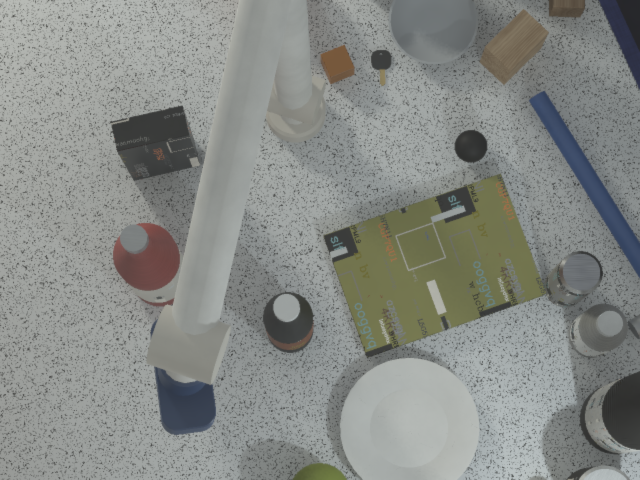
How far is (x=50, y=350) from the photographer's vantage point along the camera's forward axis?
6.509 ft

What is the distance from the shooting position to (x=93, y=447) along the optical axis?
6.441 ft

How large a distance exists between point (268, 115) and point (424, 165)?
21.5cm

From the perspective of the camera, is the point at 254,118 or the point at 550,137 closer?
the point at 254,118

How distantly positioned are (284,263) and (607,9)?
1052 mm

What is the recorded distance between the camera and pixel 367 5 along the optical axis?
206.2cm

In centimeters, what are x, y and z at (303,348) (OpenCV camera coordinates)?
(-2.1, 13.9, 198.1)

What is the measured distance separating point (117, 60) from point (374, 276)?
1.466 feet

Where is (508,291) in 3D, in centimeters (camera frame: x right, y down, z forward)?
(24.1, 6.6, 198.1)

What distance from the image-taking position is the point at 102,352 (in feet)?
6.508

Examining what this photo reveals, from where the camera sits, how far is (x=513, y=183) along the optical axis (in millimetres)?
2021

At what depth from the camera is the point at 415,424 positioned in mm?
1964

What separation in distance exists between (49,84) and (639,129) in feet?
2.559

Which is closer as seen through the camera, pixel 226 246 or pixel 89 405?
pixel 226 246

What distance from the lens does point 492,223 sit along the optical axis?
199.6cm

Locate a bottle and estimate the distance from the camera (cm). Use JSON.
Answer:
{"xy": [598, 330], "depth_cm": 186.3}

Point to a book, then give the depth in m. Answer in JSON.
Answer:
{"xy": [434, 265], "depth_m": 1.987}

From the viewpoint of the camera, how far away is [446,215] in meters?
1.998
